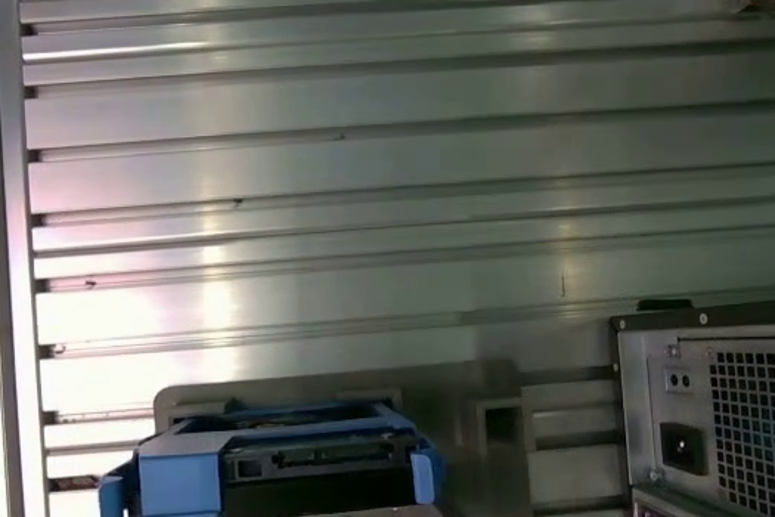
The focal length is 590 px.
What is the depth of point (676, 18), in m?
0.373
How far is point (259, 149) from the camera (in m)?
0.363
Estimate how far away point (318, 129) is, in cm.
36.5
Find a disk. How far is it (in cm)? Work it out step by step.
Pixel: (278, 468)
Edge pixels: (103, 478), (435, 451)
Size in the image = sqrt((435 - 103)^2 + (478 - 451)^2) = 333 px
True size: about 11.0 cm
Depth = focal length * true size / size in the image = 590 * 11.0 / 333 = 19.5 cm
